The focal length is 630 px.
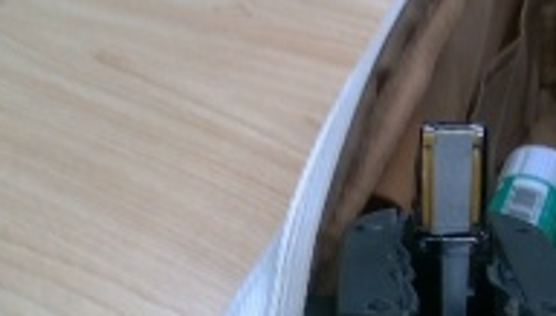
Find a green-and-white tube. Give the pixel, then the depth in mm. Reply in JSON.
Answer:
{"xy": [534, 195], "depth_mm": 187}

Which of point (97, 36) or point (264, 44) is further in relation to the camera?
point (97, 36)

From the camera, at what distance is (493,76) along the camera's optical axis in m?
0.177

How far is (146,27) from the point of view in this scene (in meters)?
0.334

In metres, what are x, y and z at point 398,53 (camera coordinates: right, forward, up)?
(0.022, 0.116, 0.019)

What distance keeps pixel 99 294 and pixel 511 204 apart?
14.1cm

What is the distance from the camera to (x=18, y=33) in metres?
0.348

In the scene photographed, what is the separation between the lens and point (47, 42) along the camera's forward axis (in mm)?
338

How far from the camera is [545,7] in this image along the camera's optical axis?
0.218 metres

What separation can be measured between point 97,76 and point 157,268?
120 mm

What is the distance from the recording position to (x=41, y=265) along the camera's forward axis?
9.31 inches

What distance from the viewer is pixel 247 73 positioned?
29.6 centimetres

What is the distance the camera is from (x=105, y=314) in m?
0.216

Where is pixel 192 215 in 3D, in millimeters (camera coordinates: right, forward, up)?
(-31, 241, -22)

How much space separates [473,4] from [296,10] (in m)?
0.179

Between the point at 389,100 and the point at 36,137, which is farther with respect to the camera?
the point at 36,137
